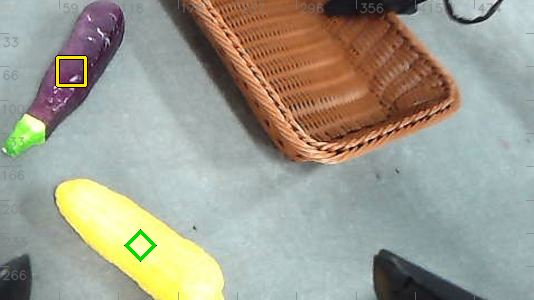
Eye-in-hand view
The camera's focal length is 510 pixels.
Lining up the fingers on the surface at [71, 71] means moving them 10 cm to the left and 0 cm up.
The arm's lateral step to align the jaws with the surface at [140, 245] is 4 cm to the left.
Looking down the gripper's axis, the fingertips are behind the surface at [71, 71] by 28 cm.
